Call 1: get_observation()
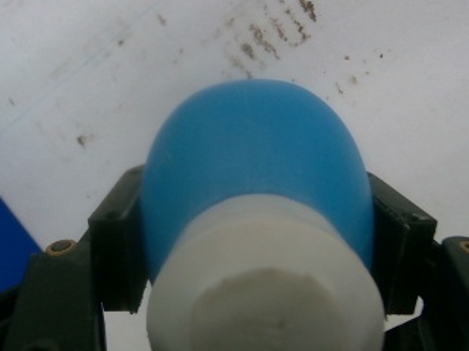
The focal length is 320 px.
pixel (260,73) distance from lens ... 21.5 centimeters
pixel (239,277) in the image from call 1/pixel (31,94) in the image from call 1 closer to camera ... Pixel (239,277) in the image from call 1
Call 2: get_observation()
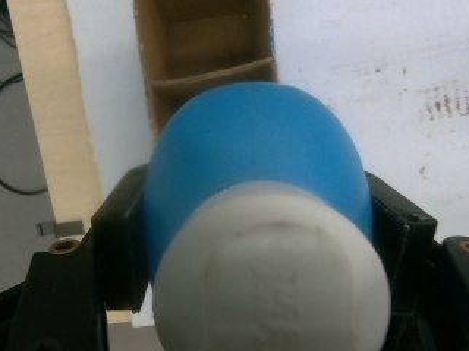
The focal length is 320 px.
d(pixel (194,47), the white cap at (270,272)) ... 37.5 centimeters
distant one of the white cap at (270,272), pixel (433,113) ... Pixel (433,113)
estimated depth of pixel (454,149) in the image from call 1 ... 22.4 centimeters
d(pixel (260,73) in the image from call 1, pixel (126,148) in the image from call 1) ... 10.8 centimeters
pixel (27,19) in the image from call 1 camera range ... 20.9 centimeters
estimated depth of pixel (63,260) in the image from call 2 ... 6.7 centimeters
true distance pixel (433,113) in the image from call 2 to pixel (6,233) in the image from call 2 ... 133.8 centimeters
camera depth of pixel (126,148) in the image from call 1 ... 22.8 centimeters
